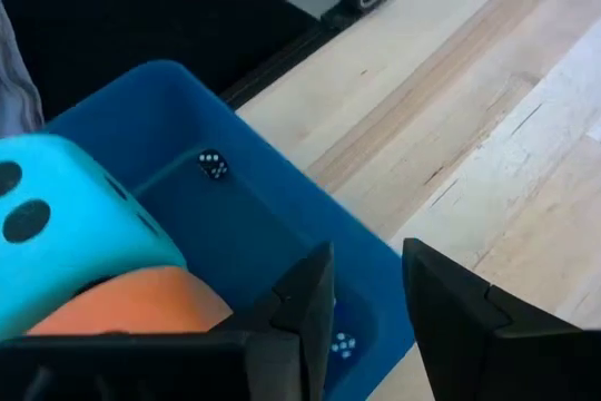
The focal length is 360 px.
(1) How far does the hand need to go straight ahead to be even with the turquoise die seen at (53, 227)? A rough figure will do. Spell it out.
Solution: Two centimetres
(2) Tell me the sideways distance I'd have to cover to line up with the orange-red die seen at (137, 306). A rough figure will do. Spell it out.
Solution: Eight centimetres left
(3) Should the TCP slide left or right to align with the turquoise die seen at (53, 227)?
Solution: Left
